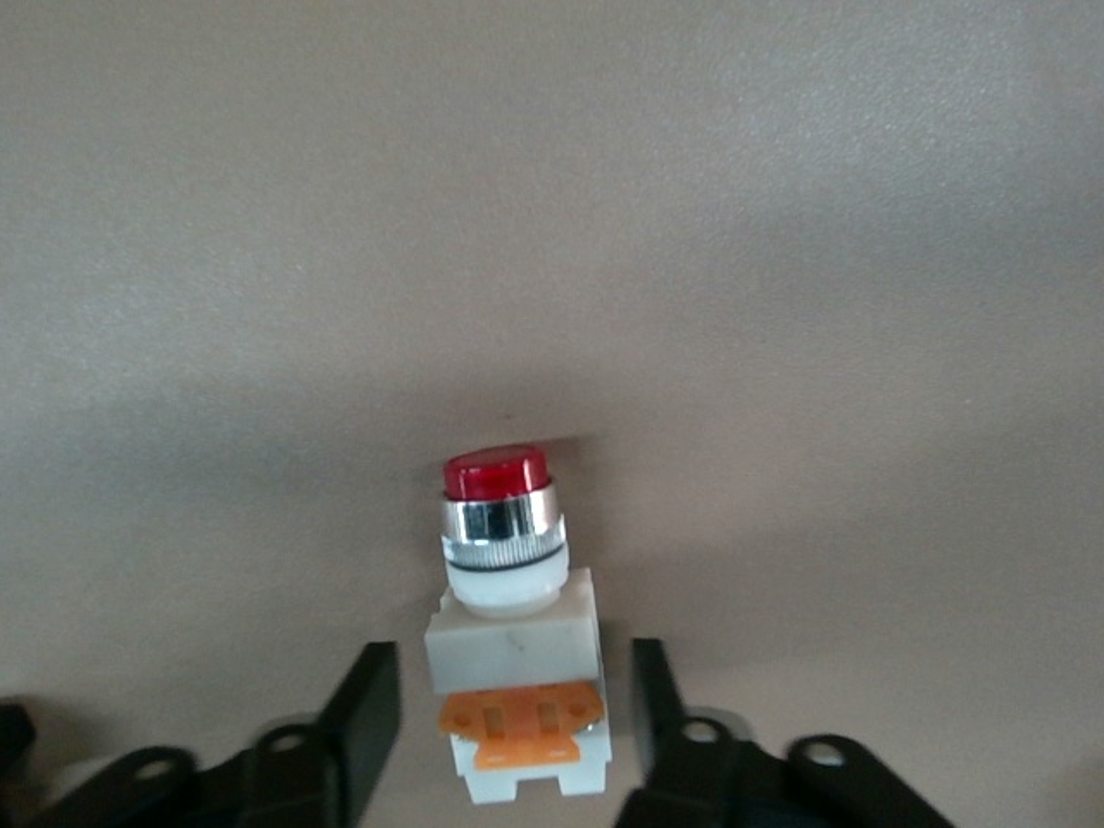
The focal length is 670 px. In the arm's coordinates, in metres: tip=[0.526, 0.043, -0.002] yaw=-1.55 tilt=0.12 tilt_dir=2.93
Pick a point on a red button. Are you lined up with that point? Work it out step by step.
Red button: at (504, 587)
Going straight down, the gripper lands at: (515, 674)
Gap right in the image ≈ 0.000 m
Gap up in the image ≈ 0.029 m
Image right, in the arm's axes = (cos(yaw), sin(yaw)) = (cos(-1.55), sin(-1.55)) = (0.021, -1.000)
Image up, in the arm's axes = (-sin(yaw), cos(yaw)) = (1.000, 0.021)
Move = gap right × image right + gap up × image up = 0.000 × (0.021, -1.000) + 0.029 × (1.000, 0.021) = (0.029, 0.001) m
New position = tip + move = (0.526, 0.043) + (0.029, 0.001) = (0.555, 0.044) m
Distance to move = √(0.029² + 0.001²) = 0.029 m
Lined up (within 0.02 m)? 0.029 ≥ 0.02, so no
